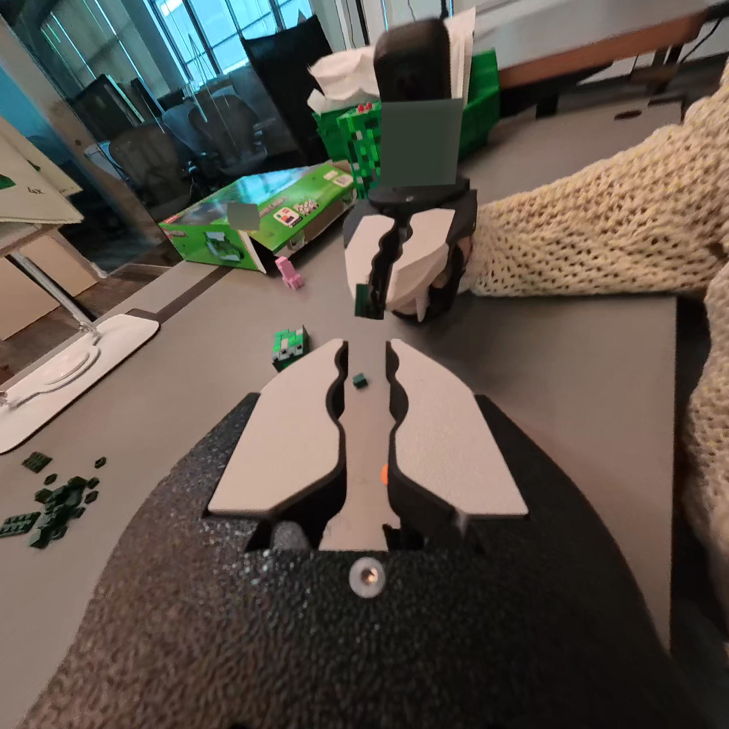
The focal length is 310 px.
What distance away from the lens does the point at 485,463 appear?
74 millimetres

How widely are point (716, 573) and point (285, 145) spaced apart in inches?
154.88

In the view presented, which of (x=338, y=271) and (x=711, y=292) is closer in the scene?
(x=711, y=292)

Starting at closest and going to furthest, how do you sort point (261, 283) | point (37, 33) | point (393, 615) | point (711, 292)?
point (393, 615), point (711, 292), point (261, 283), point (37, 33)

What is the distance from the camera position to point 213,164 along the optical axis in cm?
304.0

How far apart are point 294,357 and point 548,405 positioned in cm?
21.1

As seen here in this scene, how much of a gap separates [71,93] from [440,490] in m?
6.701

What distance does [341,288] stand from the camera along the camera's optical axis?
1.258 ft

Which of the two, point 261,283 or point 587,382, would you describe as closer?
point 587,382

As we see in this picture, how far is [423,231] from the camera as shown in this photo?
190 mm

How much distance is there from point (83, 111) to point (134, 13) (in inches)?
80.70

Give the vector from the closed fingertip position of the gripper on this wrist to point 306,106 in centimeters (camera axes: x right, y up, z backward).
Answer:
(-23.2, 101.4, -106.9)

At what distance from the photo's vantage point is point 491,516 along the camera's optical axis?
0.063 meters

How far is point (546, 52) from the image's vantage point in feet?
1.809

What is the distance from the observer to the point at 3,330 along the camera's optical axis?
2.668 m

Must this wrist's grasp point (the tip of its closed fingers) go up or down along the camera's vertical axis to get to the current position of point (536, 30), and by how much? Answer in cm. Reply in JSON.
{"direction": "up", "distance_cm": 84.6}

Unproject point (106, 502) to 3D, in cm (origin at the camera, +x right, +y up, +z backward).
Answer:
(-21.3, -11.4, -25.3)

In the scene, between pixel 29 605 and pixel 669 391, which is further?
pixel 29 605

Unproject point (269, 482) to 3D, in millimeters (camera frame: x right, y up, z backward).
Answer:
(-21, -26, -68)

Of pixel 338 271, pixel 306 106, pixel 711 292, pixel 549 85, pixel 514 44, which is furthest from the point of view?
pixel 306 106

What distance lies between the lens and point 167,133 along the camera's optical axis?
2.721 m

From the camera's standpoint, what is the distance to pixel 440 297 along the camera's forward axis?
250mm

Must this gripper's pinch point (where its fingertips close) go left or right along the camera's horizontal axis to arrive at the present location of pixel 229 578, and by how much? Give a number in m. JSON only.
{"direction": "left", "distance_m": 0.022}

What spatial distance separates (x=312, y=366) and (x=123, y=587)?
71mm

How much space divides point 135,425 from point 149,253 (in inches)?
148.64

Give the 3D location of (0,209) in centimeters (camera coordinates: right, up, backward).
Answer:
(-38.0, 16.3, -32.0)

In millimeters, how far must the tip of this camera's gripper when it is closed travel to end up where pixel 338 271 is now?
299
